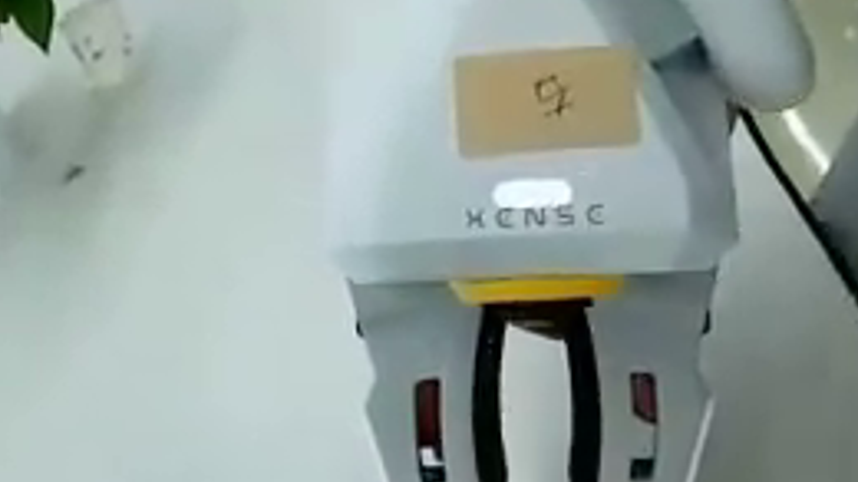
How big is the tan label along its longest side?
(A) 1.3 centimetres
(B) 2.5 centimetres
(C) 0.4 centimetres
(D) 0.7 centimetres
B
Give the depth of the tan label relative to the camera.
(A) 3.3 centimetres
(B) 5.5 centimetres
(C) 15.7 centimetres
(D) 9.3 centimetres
D
